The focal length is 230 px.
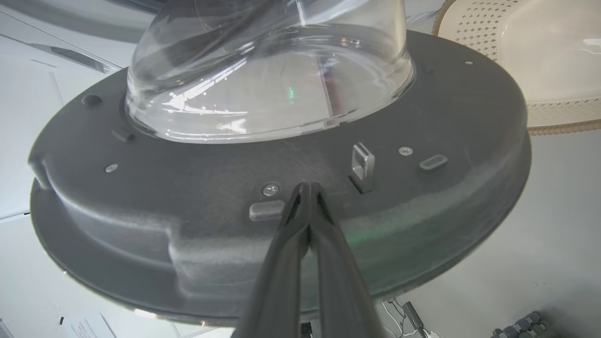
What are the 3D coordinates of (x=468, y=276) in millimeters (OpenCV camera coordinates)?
(425, 228, 561)

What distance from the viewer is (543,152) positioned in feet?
1.23

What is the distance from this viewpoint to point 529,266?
0.42 metres

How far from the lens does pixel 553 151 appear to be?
0.36 m

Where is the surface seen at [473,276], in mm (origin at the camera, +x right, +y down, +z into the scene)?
(426, 222, 545)

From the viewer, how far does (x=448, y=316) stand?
0.63m

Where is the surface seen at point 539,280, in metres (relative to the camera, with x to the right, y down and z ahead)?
(0.445, 0.177, 0.399)

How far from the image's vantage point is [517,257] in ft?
1.44

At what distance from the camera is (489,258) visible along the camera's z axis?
50.1 centimetres

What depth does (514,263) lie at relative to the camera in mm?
446

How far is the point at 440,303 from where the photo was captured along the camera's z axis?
0.66m

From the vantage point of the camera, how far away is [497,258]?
0.48 m
